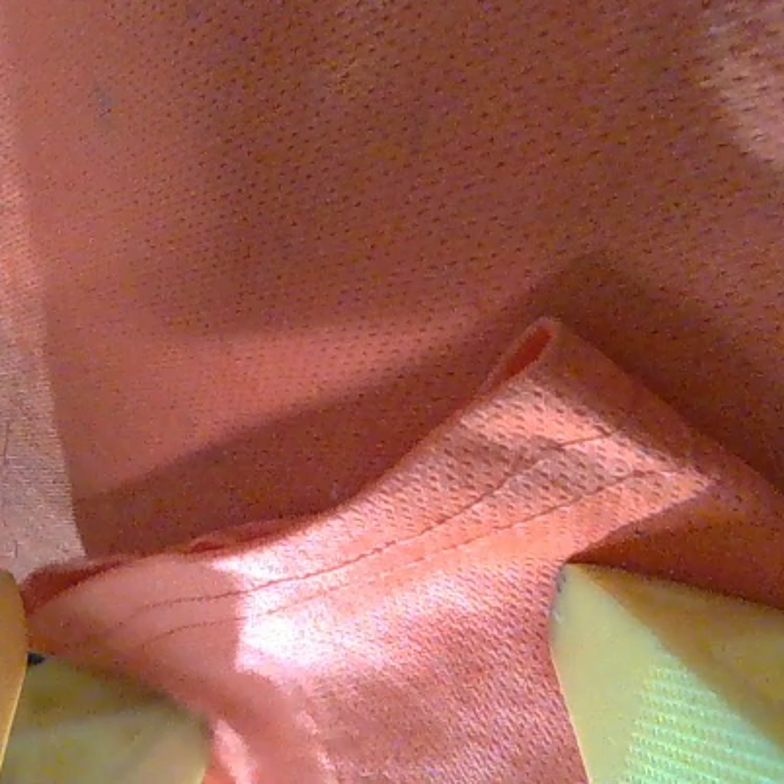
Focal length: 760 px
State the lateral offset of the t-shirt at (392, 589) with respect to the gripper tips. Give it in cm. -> right: 1.4
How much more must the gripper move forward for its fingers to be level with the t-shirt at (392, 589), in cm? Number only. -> 0.9
